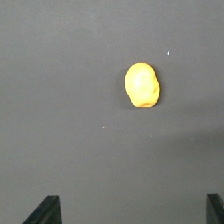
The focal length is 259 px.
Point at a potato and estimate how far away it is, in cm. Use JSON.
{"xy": [143, 85], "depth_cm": 51.0}
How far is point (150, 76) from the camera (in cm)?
51.3
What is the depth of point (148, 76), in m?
0.512
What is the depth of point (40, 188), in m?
0.631
